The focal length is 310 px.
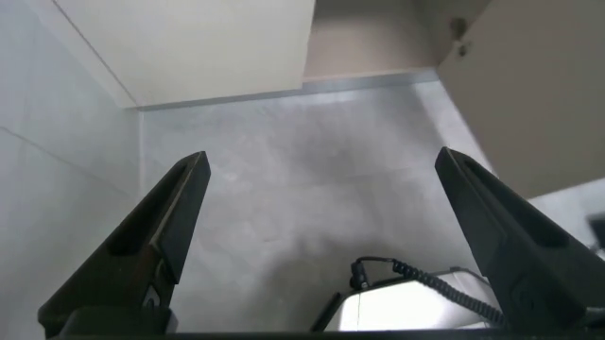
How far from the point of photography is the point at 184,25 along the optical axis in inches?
19.05

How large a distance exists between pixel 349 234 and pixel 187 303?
0.419 meters

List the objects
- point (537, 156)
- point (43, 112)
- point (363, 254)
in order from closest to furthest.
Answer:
1. point (43, 112)
2. point (537, 156)
3. point (363, 254)

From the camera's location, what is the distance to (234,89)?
2.214 ft

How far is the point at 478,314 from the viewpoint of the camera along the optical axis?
1.585ft

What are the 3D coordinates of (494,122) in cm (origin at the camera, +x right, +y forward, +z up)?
(42.9, 68.1, 11.6)

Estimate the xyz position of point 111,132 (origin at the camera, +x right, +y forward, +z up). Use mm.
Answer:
(-386, 620, 85)

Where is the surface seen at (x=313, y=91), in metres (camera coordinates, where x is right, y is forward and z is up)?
(0.033, 0.874, 0.236)

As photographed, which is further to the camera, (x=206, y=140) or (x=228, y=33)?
(x=206, y=140)

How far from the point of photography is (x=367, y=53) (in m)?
0.800

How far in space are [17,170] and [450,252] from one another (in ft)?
2.894

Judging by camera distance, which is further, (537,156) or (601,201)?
(601,201)

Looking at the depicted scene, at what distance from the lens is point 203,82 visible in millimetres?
636

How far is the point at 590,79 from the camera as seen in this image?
1.604ft

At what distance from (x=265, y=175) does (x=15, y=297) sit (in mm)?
537

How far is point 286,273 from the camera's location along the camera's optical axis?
75.0cm

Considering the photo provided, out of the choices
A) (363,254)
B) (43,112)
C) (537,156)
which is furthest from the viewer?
(363,254)

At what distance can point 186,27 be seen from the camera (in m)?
0.491

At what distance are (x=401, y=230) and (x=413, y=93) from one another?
1.392 ft

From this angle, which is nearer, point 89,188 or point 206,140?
point 89,188

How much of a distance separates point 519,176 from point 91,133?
852mm

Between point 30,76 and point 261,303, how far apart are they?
601mm

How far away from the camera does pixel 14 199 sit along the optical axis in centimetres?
36.0
